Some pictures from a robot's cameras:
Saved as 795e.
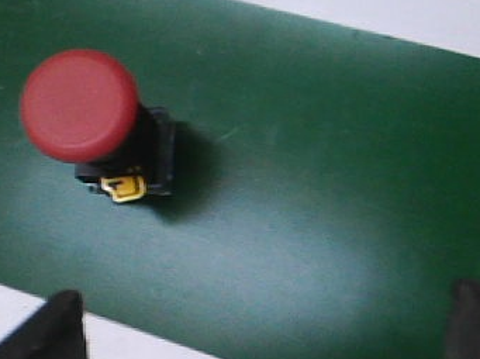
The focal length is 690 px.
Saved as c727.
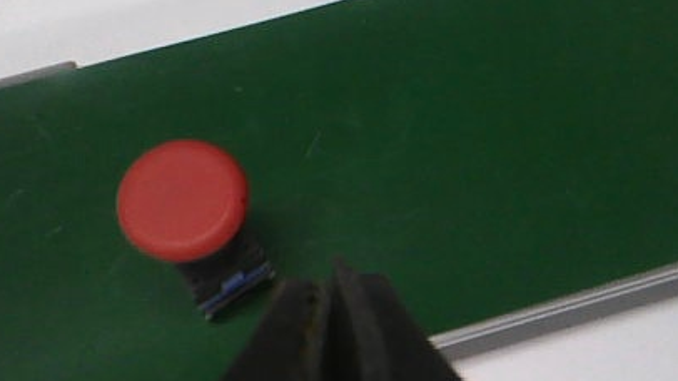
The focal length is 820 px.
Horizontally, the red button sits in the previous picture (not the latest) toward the left.
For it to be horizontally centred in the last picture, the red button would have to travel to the right.
